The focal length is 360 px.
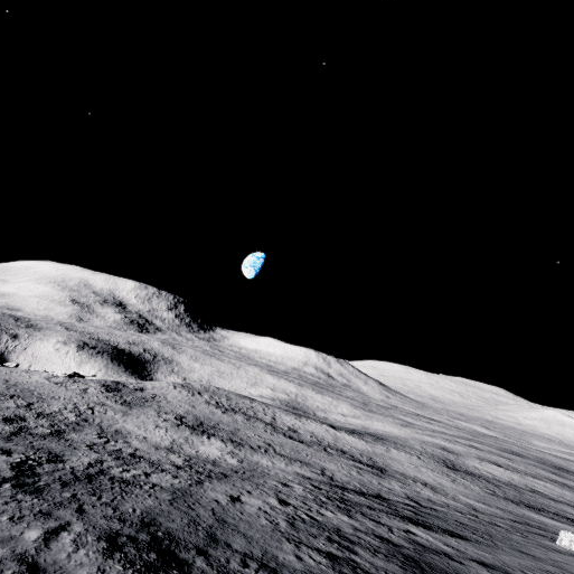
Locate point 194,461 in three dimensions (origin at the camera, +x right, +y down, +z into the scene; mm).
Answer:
(-6473, 12334, 23823)

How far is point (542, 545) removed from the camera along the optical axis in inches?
854

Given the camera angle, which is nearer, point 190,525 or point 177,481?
point 190,525

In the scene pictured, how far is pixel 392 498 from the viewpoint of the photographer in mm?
27133

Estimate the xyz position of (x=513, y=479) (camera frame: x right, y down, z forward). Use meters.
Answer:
(37.57, 32.77, 59.43)

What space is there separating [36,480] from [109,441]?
1319 cm

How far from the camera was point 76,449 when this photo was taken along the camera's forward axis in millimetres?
20305

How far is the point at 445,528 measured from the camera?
2013 centimetres

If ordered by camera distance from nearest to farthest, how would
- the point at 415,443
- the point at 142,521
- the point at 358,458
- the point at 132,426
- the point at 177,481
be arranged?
the point at 142,521 < the point at 177,481 < the point at 132,426 < the point at 358,458 < the point at 415,443

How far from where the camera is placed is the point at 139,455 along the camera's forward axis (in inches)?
877

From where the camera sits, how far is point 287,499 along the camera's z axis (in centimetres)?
1838

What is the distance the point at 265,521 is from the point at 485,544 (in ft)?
42.1

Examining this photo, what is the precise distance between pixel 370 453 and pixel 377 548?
3932 cm

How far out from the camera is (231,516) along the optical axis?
13.3 metres

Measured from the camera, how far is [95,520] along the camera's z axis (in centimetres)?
991

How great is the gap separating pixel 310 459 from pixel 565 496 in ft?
163

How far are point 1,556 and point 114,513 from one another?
4143 millimetres

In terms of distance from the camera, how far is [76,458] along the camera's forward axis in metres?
18.0

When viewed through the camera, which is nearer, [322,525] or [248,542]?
[248,542]

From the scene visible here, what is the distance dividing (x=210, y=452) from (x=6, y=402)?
17578mm

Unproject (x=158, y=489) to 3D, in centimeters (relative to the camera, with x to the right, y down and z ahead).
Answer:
(-561, 894, 1480)

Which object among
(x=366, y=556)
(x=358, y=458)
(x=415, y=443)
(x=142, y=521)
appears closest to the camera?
(x=142, y=521)

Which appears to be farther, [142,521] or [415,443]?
[415,443]
